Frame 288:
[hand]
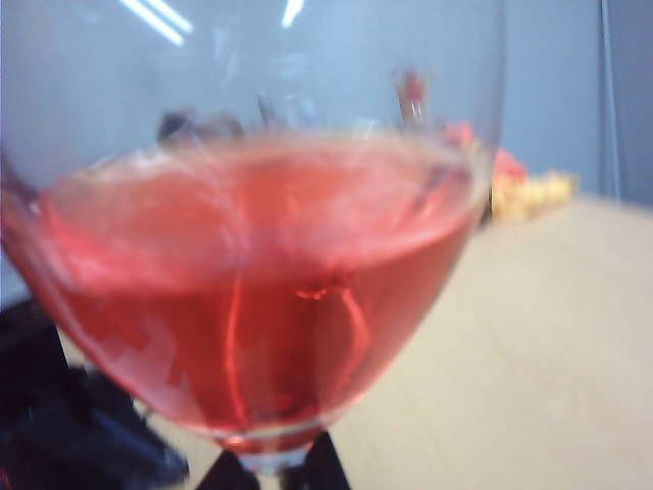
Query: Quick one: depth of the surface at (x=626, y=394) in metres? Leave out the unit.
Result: 0.400
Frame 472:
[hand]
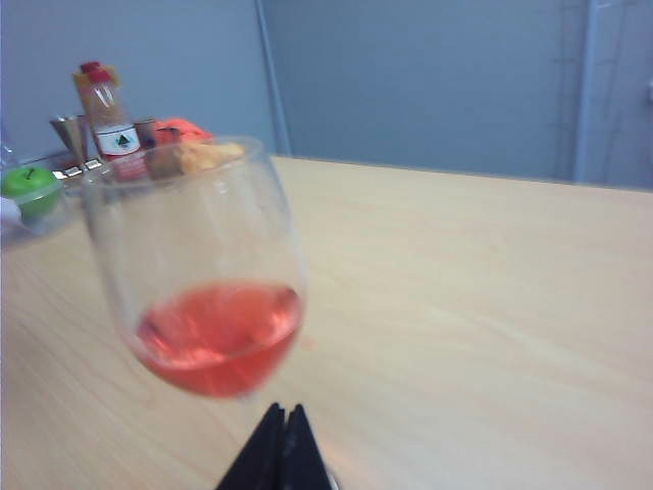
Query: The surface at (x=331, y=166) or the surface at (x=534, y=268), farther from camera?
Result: surface at (x=331, y=166)
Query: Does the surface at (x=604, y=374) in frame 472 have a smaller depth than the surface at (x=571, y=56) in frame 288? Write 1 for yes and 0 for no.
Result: 1
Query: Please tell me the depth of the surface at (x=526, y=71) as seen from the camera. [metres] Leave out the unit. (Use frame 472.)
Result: 1.705
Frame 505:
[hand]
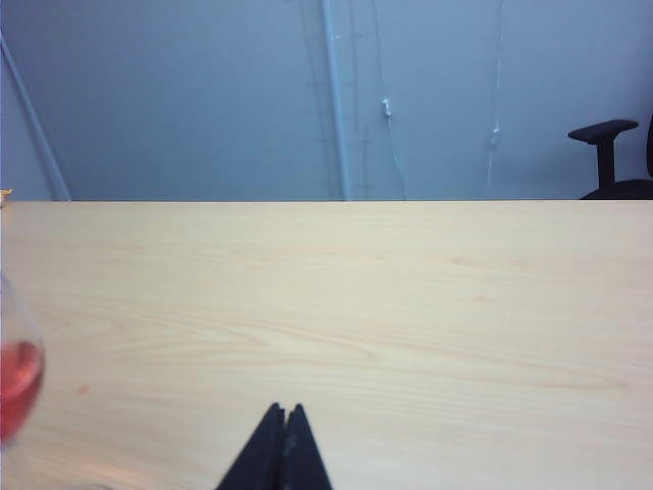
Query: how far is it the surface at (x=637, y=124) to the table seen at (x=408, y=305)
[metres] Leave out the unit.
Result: 1.397
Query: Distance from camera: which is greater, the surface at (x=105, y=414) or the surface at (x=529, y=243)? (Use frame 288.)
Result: surface at (x=529, y=243)
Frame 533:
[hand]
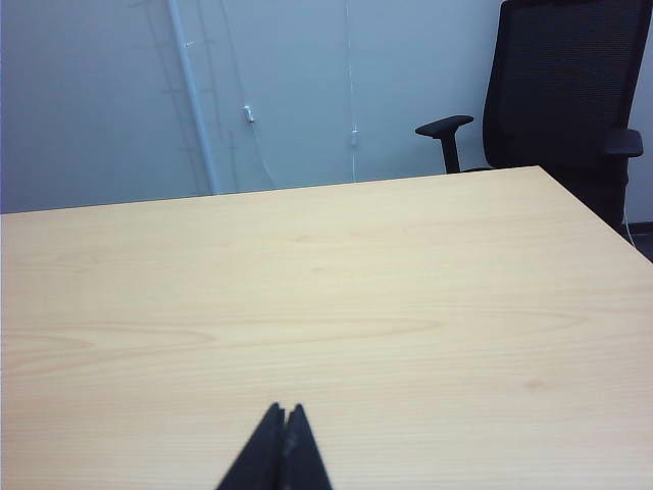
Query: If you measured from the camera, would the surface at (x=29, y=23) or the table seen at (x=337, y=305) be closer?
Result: table seen at (x=337, y=305)
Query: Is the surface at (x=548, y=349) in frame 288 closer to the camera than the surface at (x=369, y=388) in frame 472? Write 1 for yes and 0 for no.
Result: 0
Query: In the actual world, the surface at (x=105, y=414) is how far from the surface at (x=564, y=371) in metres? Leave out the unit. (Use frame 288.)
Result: 0.396
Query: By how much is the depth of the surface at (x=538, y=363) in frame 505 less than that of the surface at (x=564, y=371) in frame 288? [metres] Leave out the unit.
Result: 0.059
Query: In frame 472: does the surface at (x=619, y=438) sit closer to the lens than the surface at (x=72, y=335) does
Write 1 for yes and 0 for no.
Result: 1
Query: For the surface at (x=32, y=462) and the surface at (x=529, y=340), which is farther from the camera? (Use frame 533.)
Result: surface at (x=529, y=340)
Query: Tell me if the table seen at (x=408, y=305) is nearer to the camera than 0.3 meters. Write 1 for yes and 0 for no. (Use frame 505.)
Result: 0
